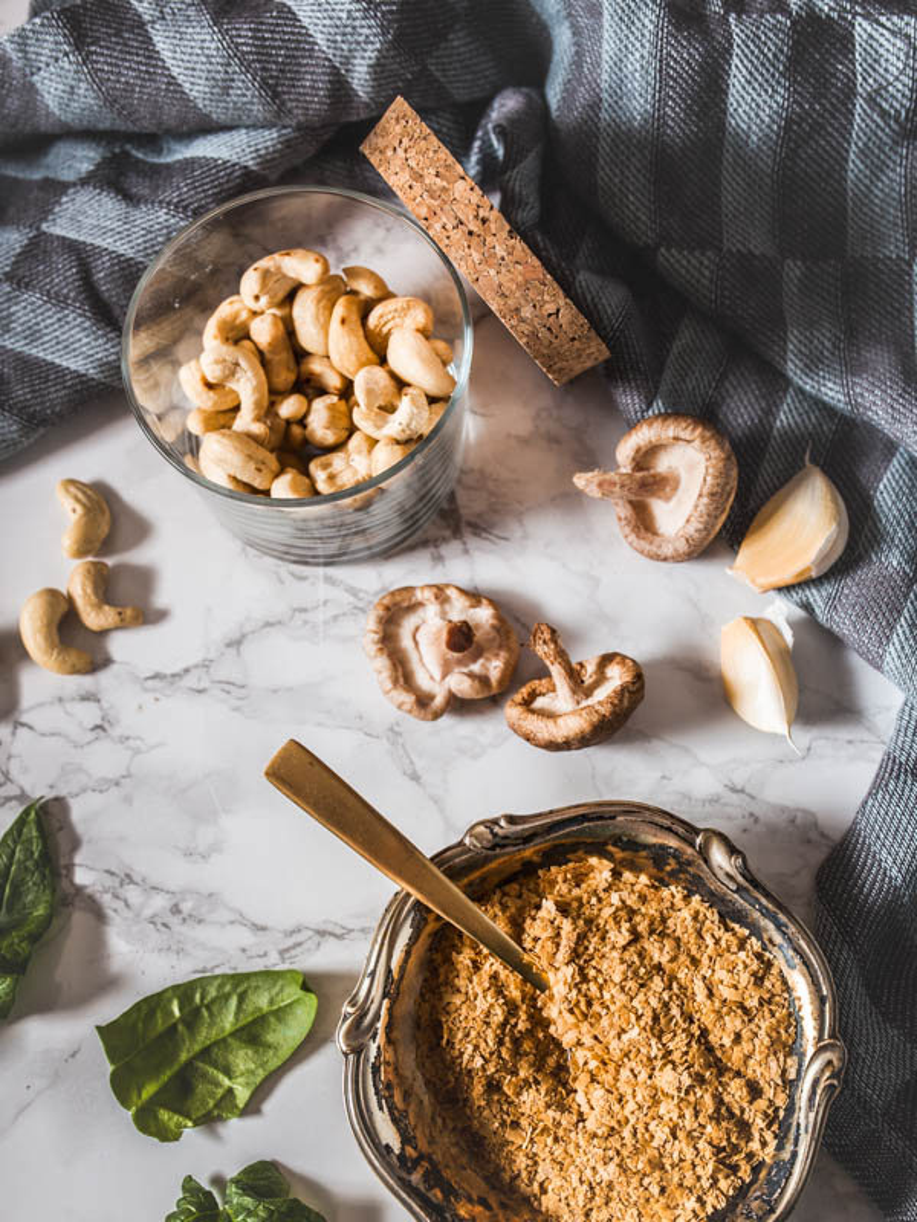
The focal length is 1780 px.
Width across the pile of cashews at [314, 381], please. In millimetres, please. ~64 mm
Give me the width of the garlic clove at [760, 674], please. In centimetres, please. ~2 cm
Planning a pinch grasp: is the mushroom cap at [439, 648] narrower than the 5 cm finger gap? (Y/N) Y
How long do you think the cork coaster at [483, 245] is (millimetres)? ~78 mm
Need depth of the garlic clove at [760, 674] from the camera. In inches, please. ~17 in
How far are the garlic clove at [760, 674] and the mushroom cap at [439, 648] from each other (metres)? ~0.08 m
